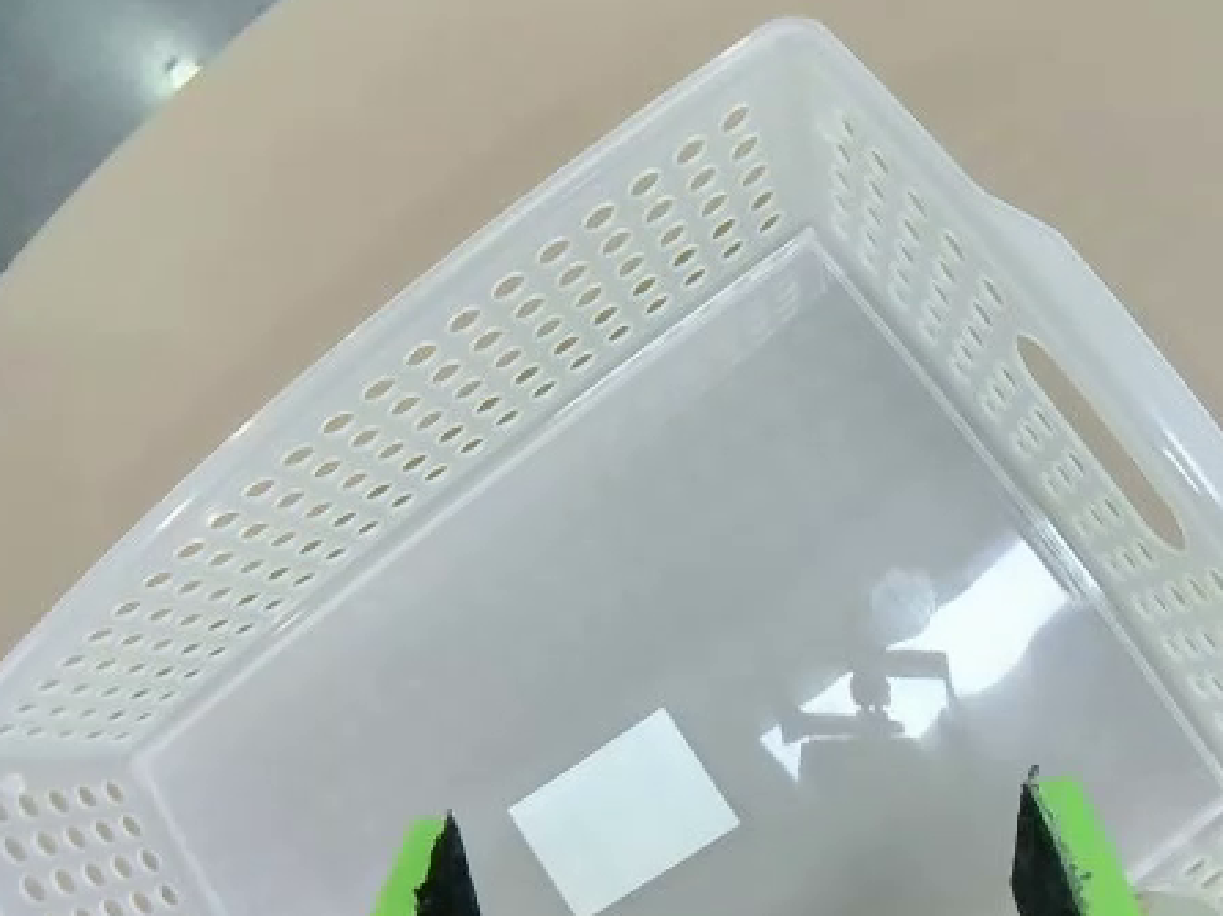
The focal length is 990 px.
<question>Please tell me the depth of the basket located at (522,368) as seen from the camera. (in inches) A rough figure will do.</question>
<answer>9 inches.</answer>
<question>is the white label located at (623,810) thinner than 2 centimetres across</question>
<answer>Nope.</answer>
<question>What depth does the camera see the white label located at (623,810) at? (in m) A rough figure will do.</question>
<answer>0.24 metres.</answer>
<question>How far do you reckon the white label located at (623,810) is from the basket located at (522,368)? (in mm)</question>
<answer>112 millimetres.</answer>
